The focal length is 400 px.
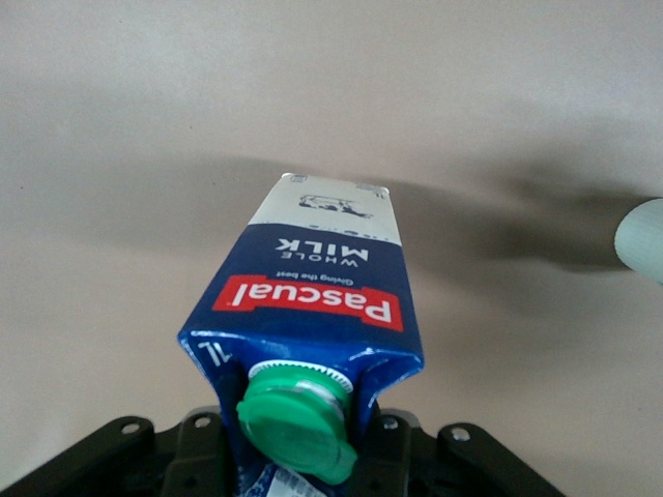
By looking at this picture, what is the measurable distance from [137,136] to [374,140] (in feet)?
0.784

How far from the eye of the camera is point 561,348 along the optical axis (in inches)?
17.75

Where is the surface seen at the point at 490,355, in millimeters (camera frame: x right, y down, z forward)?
(179, 118, 461)

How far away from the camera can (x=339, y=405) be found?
11.2cm

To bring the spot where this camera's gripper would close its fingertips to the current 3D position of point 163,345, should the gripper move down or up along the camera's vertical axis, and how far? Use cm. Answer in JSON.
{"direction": "down", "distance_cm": 5.1}

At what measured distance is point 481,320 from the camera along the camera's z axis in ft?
1.465

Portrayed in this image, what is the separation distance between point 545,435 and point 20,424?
697 millimetres

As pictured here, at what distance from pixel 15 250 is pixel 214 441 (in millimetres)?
489

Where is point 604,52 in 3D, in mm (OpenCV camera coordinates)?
(237, -177, 350)

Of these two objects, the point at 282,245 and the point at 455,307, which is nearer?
the point at 282,245

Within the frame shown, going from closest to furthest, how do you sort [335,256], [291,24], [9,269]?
[335,256] → [291,24] → [9,269]

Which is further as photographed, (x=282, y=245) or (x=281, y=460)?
(x=282, y=245)

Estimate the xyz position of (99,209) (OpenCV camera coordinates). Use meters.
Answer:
(-0.255, -0.047, 0.433)

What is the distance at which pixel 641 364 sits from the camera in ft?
1.478

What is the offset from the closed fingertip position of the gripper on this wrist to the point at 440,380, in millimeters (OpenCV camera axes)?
(137, 90, 312)

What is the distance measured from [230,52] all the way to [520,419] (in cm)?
52.2

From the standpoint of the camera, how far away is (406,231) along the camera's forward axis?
1.373 feet

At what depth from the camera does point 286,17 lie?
1.175 ft

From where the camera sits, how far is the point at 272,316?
11.5 cm

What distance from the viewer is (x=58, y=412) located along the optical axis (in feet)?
1.763

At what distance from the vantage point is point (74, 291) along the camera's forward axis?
471mm

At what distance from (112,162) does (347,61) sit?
0.260 metres

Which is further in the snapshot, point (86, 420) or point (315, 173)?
point (86, 420)

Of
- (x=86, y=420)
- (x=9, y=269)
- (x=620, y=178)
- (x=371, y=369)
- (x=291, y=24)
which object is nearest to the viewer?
(x=371, y=369)

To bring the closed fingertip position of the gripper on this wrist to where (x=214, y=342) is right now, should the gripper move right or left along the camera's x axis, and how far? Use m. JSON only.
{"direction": "left", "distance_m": 0.022}

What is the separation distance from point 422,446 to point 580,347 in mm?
424

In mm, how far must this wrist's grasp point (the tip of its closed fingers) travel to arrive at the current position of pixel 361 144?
285
